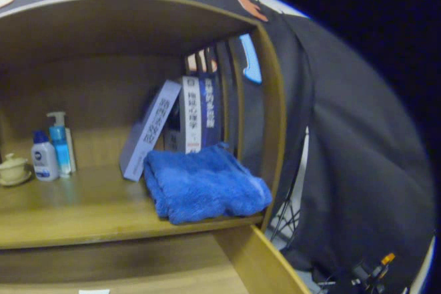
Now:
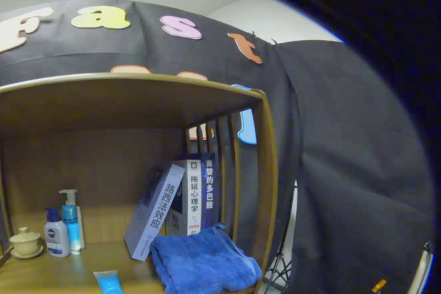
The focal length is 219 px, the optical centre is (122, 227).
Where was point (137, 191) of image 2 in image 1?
[132, 114]
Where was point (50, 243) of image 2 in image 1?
[37, 167]
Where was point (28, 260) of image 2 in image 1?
[14, 187]
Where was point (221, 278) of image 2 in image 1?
[222, 194]
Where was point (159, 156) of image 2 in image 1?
[155, 81]
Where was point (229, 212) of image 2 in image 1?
[233, 136]
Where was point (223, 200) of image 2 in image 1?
[226, 121]
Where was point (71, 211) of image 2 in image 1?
[58, 132]
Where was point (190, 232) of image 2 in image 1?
[189, 150]
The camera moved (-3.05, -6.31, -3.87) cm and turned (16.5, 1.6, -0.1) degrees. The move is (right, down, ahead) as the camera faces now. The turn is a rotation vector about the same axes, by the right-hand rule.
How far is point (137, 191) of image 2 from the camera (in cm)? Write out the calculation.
Same point in image 1: (132, 114)
Lens distortion: too large to triangulate
Estimated depth ~ 61.7 cm
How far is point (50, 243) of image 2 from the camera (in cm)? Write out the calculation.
Same point in image 1: (37, 167)
Lens distortion: too large to triangulate
Estimated depth ~ 53.5 cm
